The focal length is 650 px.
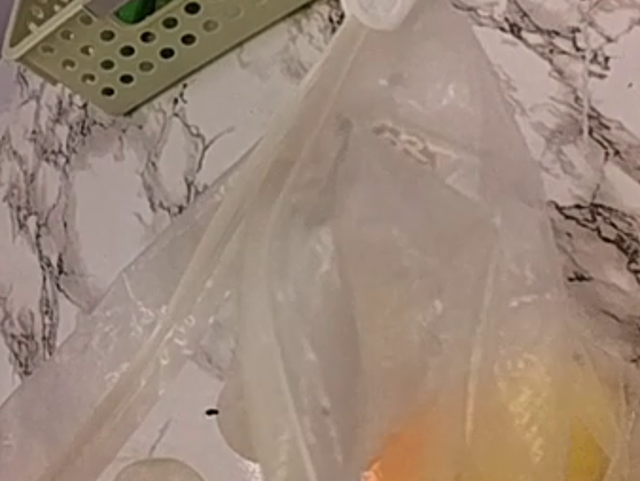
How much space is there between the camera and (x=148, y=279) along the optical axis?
297mm

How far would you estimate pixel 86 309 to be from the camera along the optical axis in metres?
0.32

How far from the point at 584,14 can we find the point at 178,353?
0.22 metres

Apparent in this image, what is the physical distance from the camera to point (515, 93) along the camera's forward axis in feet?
0.80

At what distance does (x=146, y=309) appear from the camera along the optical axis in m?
0.29

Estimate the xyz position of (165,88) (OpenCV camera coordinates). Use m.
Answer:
(-0.088, -0.086, 0.359)

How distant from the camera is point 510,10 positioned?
260 mm

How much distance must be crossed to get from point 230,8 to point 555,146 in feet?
0.58

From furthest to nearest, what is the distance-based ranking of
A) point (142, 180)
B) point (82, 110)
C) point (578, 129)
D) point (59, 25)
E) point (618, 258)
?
point (82, 110)
point (142, 180)
point (59, 25)
point (578, 129)
point (618, 258)

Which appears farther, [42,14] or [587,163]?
[42,14]

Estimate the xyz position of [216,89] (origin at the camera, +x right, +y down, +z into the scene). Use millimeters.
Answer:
(-55, -79, 335)

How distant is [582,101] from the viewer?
0.23m

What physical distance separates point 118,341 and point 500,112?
0.20 m

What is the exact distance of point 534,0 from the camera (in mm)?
254

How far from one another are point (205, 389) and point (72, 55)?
18.3 cm

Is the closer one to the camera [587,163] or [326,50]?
[587,163]

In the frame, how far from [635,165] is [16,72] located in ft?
1.54

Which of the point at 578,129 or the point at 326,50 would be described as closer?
the point at 578,129

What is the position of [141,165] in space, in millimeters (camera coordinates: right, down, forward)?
(-97, -40, 344)

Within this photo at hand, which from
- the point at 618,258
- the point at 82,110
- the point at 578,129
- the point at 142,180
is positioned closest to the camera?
the point at 618,258

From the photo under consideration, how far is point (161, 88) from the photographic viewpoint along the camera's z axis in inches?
13.97

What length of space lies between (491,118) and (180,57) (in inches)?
7.01

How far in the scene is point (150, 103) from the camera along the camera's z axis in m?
0.36
